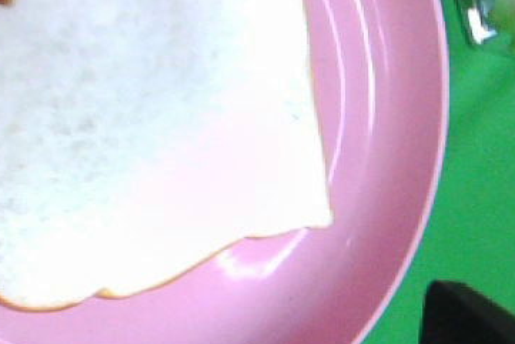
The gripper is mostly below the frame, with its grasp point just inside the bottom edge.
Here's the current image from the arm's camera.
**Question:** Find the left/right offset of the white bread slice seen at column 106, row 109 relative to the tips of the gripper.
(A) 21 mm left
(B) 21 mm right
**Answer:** (A) 21 mm left

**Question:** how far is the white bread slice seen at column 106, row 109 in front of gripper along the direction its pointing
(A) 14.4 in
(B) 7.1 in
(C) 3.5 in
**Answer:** (C) 3.5 in

